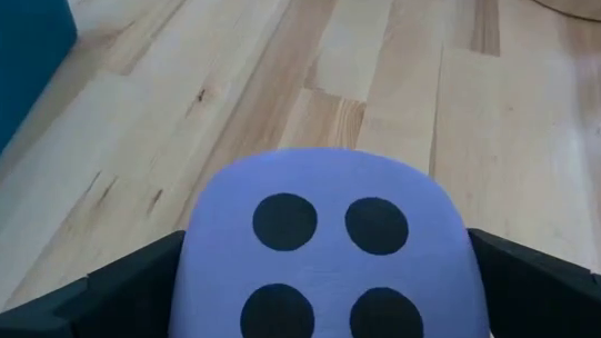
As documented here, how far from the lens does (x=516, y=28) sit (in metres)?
0.290

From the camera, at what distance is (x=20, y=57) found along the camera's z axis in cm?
19.9

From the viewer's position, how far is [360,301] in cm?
8.4

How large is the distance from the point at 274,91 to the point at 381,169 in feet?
0.476

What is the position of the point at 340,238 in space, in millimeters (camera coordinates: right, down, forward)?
(10, 18, 92)

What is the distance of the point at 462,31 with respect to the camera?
0.928 feet

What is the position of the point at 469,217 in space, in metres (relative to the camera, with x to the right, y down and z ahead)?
(0.090, 0.026, 0.192)

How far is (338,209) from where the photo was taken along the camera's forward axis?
96 mm

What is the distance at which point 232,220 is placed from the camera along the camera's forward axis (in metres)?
0.093

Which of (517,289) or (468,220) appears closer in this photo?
(517,289)

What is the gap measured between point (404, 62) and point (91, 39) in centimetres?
22.1

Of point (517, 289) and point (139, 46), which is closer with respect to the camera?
point (517, 289)

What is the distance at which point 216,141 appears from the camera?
0.689 ft

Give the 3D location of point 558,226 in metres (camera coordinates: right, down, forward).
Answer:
(0.139, 0.031, 0.192)

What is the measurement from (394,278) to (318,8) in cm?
25.3

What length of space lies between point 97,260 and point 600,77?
346mm

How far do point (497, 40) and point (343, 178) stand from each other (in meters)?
0.247

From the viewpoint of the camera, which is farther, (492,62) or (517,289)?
(492,62)

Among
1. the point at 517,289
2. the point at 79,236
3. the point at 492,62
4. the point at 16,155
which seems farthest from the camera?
the point at 492,62

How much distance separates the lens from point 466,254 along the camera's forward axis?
0.093m

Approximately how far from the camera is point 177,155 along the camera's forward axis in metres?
0.203

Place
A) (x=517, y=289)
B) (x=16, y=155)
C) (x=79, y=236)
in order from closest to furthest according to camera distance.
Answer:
(x=517, y=289)
(x=79, y=236)
(x=16, y=155)

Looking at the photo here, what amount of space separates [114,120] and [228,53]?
8.8 centimetres
